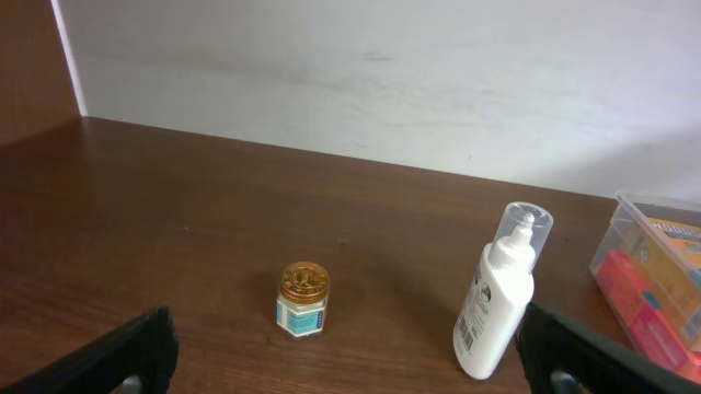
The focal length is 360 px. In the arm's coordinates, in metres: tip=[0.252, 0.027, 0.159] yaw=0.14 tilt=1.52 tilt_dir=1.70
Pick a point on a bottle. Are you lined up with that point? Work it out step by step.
Bottle: pixel (498, 296)
Spot straight below the gripper: below the picture
Offset right in the picture ≈ 0.109 m
Offset up in the picture ≈ 0.105 m
Picture right, in the arm's axes = (cos(yaw), sin(yaw)) = (cos(0.14), sin(0.14)) = (0.990, 0.140)
Picture up, in the arm's axes = (-sin(yaw), cos(yaw)) = (-0.140, 0.990)
Move = offset right × picture right + offset up × picture up = 0.109 × (0.990, 0.140) + 0.105 × (-0.140, 0.990) = (0.093, 0.119) m
Target = tip + move = (0.252, 0.027) + (0.093, 0.119) = (0.345, 0.146) m
Length of the move = √(0.093² + 0.119²) = 0.151 m
Lined up (within 0.02 m)? 0.151 ≥ 0.02, so no
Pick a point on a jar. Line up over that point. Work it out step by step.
Jar: pixel (303, 300)
Spot straight below the gripper: below the picture
Offset right in the picture ≈ -0.019 m
Offset up in the picture ≈ 0.130 m
Picture right, in the arm's axes = (cos(yaw), sin(yaw)) = (cos(0.14), sin(0.14)) = (0.990, 0.140)
Picture up, in the arm's axes = (-sin(yaw), cos(yaw)) = (-0.140, 0.990)
Move = offset right × picture right + offset up × picture up = -0.019 × (0.990, 0.140) + 0.130 × (-0.140, 0.990) = (-0.037, 0.126) m
Target = tip + move = (0.252, 0.027) + (-0.037, 0.126) = (0.215, 0.153) m
Length of the move = √((-0.037)² + 0.126²) = 0.131 m
Already lined up (within 0.02 m)? 0.131 ≥ 0.02, so no
